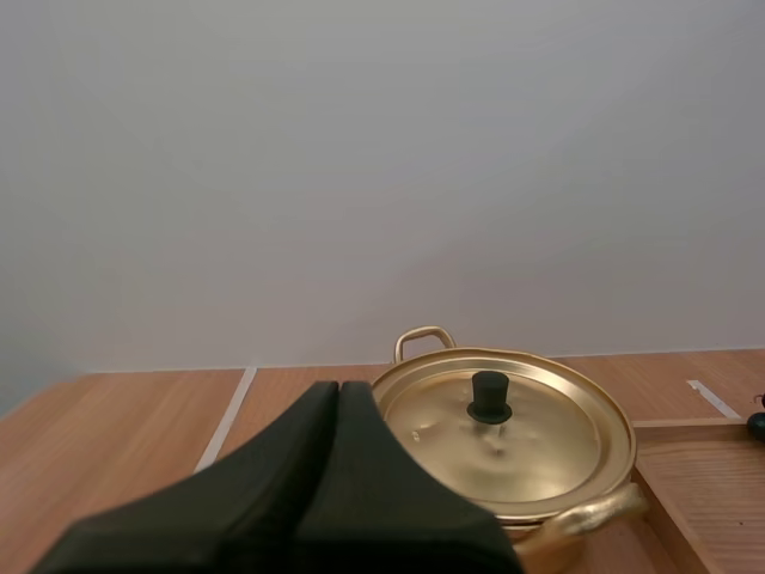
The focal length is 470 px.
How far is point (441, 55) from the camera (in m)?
0.404
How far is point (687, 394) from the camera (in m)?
0.436
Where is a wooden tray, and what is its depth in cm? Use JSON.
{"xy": [699, 475], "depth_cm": 32.7}
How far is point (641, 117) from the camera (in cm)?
42.5
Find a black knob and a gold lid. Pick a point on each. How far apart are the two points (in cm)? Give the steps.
Black knob: at (490, 409), depth ≈ 28.7 cm
Gold lid: at (564, 449), depth ≈ 26.7 cm
Difference across the image ≈ 4.3 cm
Depth difference = 28.7 − 26.7 = 2.0 cm
Straight-line distance = √(difference across the image² + depth difference²) = √(4.3² + 2.0²) = 4.7 cm
